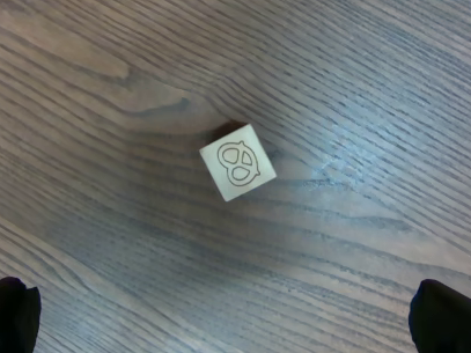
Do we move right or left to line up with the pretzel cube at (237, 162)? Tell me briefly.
From what I can see, right.
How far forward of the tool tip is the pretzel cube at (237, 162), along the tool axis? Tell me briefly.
The pretzel cube at (237, 162): 10.2 cm.
